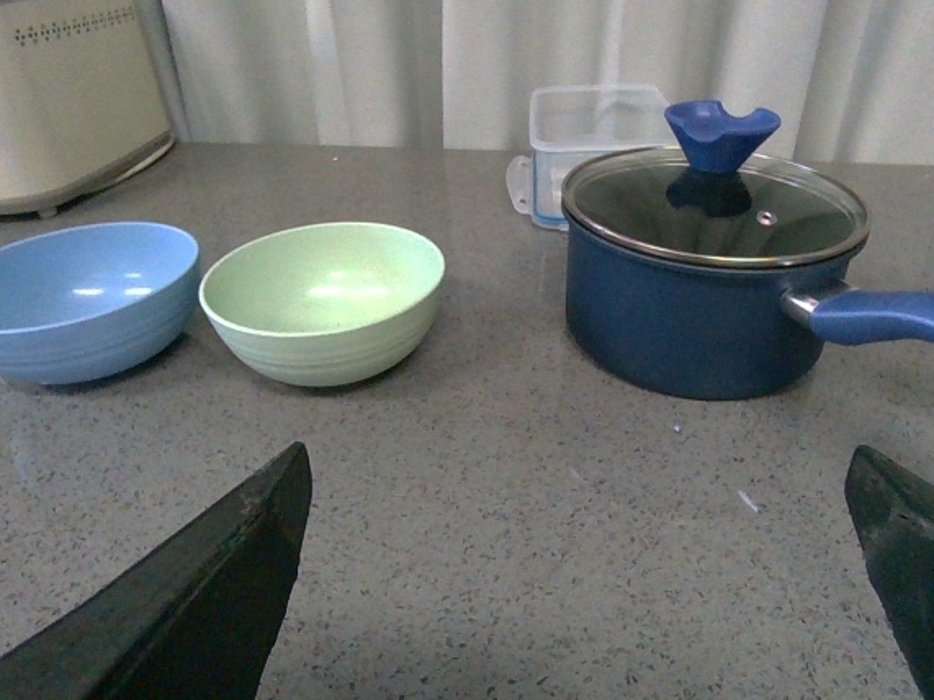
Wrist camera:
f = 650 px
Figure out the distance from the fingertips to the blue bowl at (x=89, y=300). ~42.3 centimeters
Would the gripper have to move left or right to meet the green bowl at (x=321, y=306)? Left
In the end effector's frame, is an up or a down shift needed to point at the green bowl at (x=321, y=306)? Down
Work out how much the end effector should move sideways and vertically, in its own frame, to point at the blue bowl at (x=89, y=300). Left: 28.2 centimeters / down: 13.0 centimeters
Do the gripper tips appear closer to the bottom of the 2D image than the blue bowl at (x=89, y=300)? Yes
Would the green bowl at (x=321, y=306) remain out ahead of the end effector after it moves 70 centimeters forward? No
